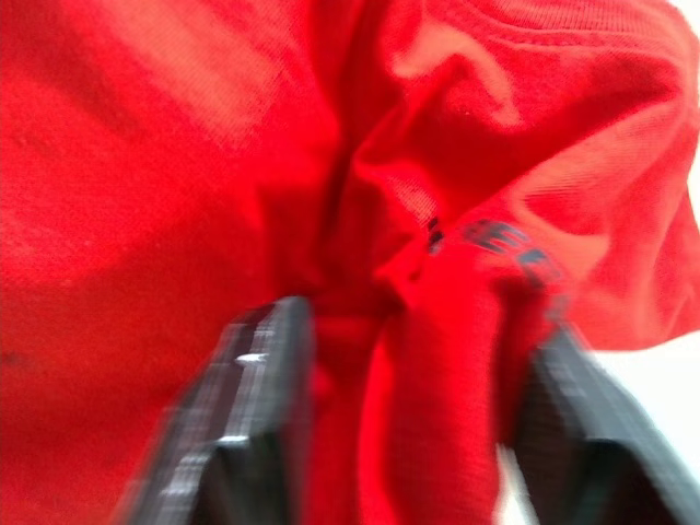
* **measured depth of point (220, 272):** 8.7 centimeters
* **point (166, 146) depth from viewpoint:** 7.2 centimeters
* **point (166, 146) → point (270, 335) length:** 3.7 centimeters
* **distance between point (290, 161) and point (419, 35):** 3.6 centimeters
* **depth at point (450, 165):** 8.7 centimeters
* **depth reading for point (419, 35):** 8.4 centimeters
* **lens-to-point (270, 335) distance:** 7.3 centimeters
